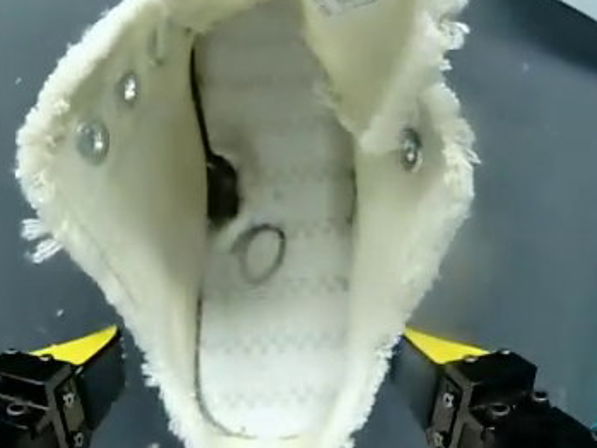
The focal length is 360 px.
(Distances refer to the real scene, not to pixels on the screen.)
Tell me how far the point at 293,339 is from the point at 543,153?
19.7cm

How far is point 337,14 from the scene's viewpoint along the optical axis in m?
0.084

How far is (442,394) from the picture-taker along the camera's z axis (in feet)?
0.256

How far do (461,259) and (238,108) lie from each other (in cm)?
13.6

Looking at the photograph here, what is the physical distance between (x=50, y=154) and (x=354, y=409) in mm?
114

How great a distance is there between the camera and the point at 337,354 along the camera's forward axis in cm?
14.8

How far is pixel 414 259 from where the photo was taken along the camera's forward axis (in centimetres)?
7.9

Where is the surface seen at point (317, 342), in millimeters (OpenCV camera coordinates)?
(9, 50, 148)

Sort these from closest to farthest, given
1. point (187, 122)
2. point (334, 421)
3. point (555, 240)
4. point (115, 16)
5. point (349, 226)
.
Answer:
point (115, 16) → point (334, 421) → point (187, 122) → point (349, 226) → point (555, 240)

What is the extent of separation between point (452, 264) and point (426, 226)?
11.5 cm

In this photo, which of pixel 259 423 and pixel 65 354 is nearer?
pixel 65 354

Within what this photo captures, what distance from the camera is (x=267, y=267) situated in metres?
0.150

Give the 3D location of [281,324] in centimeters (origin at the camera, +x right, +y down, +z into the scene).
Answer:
(-0.7, 4.2, 14.7)

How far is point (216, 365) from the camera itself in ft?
0.461

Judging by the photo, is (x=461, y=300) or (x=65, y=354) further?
(x=461, y=300)

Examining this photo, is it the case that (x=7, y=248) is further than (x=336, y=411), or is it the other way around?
(x=7, y=248)

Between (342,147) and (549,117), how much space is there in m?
0.169

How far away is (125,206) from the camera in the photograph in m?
0.088

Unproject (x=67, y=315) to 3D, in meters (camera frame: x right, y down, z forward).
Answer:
(-0.106, 0.044, 0.141)

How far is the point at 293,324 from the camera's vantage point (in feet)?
0.485

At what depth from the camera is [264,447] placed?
0.133 meters

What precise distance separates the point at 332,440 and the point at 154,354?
0.220 ft

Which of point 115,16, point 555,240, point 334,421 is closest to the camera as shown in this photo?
point 115,16
